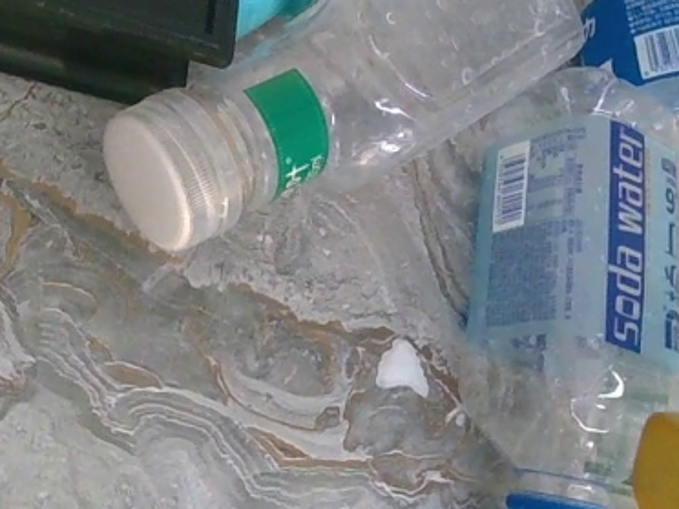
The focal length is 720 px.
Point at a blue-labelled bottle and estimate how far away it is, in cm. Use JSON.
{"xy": [668, 24], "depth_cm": 27.9}
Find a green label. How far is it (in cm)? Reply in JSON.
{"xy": [287, 104], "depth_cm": 18.9}
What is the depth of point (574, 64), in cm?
31.3
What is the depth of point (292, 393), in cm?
22.2
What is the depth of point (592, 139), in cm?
23.5
